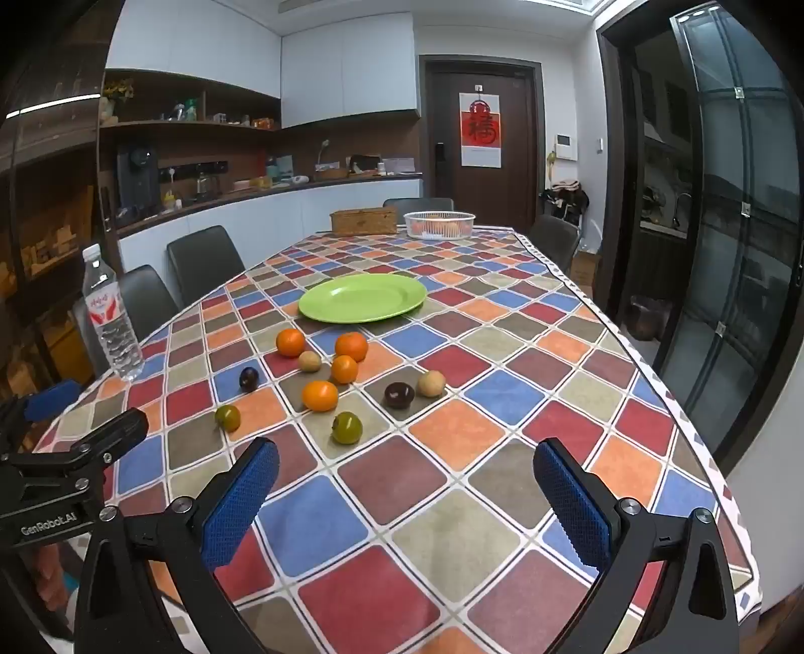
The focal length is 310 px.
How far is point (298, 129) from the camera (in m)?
1.824
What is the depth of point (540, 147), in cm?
186.8
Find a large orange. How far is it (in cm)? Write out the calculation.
Position in the image: (350, 343)
Opposite edges: (337, 339), (367, 351)
Apparent size = √((367 - 337)² + (351 - 339)²) = 32 px
Physical size ≈ 3.9 cm
Distance = focal length · physical size / apparent size = 310 · 3.9 / 32 = 37.8 cm
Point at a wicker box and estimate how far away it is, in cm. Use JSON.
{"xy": [350, 221], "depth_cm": 110.4}
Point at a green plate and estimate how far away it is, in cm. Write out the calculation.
Position in the image: (353, 298)
Opposite edges: (298, 306), (425, 290)
Apparent size = √((425 - 298)² + (306 - 290)²) = 128 px
Physical size ≈ 21.6 cm
Distance = focal length · physical size / apparent size = 310 · 21.6 / 128 = 52.3 cm
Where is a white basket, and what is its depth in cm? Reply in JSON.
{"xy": [428, 226], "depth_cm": 96.3}
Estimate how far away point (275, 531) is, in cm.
18.1
